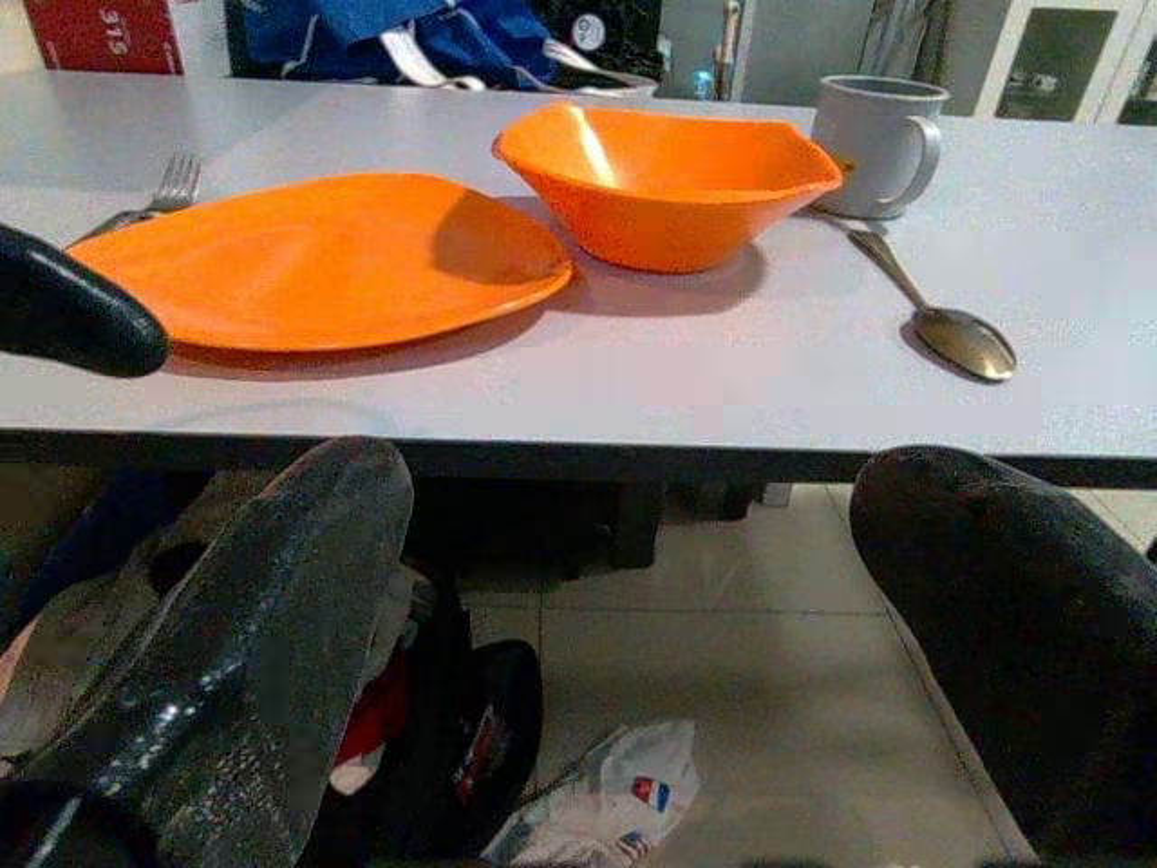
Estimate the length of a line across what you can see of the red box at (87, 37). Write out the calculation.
Real size ≈ 14.4 cm
Endpoints: (37, 37), (174, 37)
Apparent size = 174 - 37 = 137 px
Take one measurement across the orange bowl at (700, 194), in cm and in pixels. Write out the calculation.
Real size ≈ 13.0 cm
Endpoints: (525, 180), (807, 204)
Apparent size = √((807 - 525)² + (204 - 180)²) = 283 px
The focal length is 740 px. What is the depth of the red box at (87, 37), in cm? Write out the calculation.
Distance = focal length · real size / apparent size = 740 · 14.4 / 137 = 77.8 cm
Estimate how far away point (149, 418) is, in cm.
24.3
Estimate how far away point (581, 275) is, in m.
0.370
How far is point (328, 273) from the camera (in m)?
0.352
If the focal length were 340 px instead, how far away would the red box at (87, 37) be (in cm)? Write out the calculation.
Distance = focal length · real size / apparent size = 340 · 14.4 / 137 = 35.7 cm
